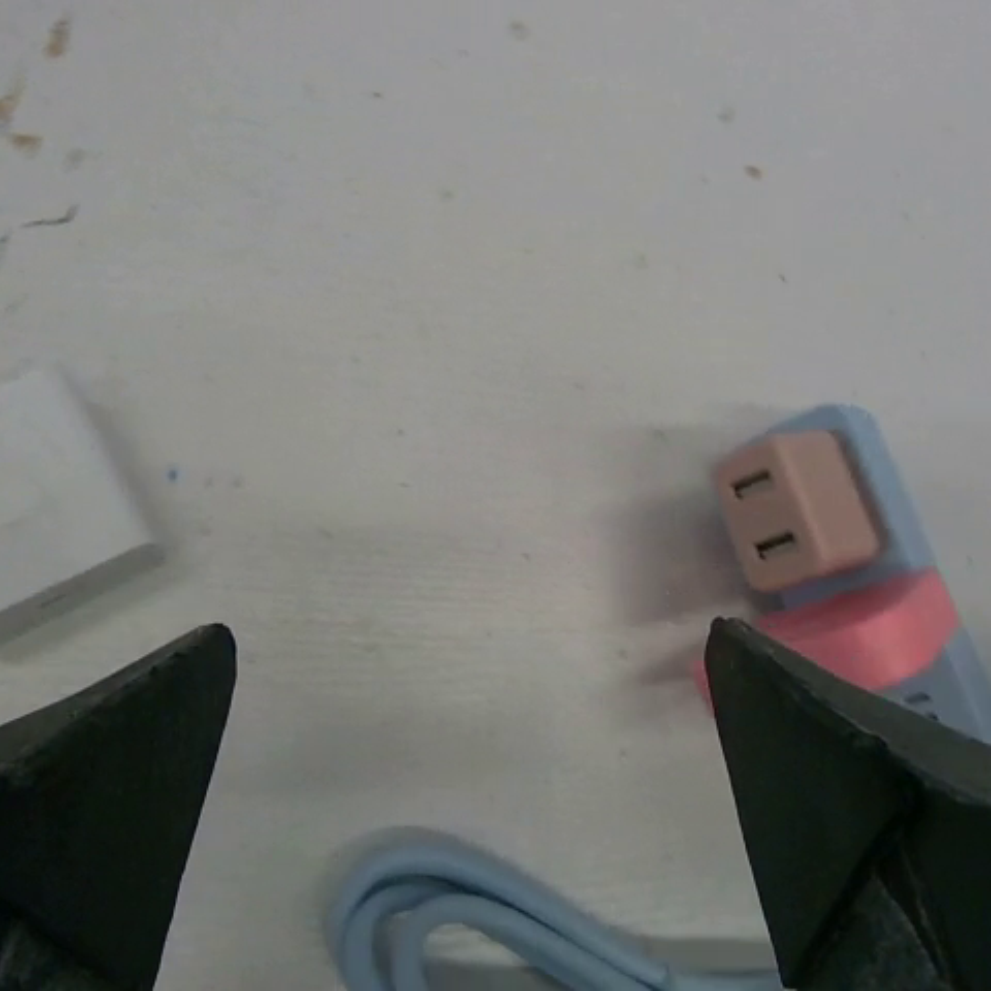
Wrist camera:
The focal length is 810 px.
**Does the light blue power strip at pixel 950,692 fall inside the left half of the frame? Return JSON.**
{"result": "no"}

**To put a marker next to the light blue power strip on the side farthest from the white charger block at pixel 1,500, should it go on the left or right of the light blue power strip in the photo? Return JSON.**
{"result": "right"}

